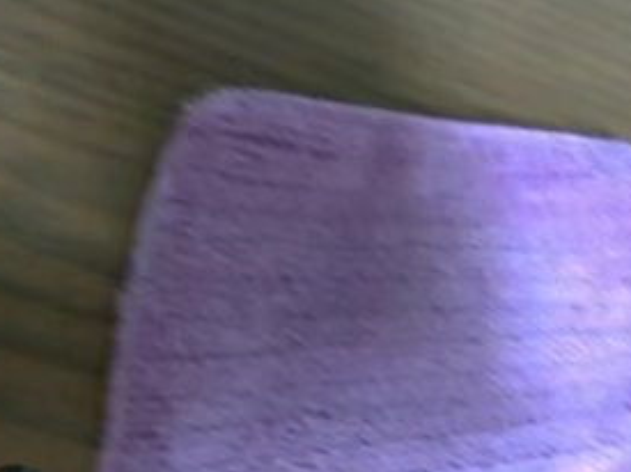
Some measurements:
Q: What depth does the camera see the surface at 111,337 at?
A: ~6.0 in
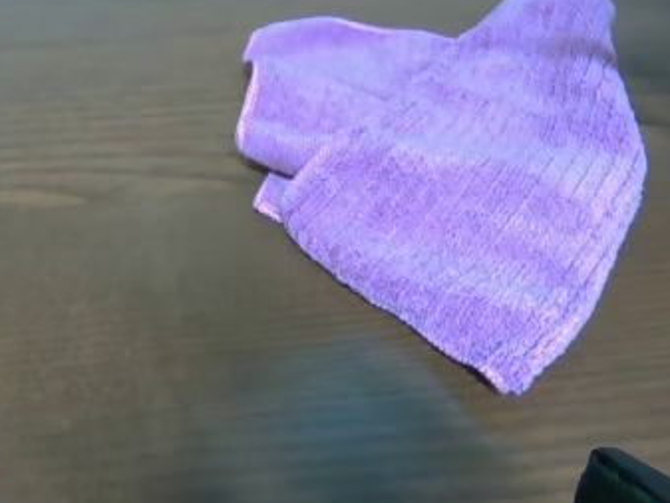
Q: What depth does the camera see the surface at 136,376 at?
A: ~9.4 in
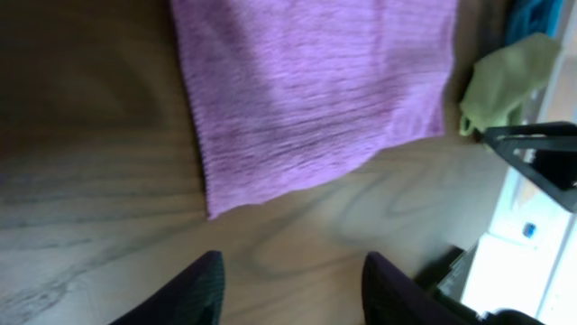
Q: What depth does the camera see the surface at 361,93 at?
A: ~8.4 in
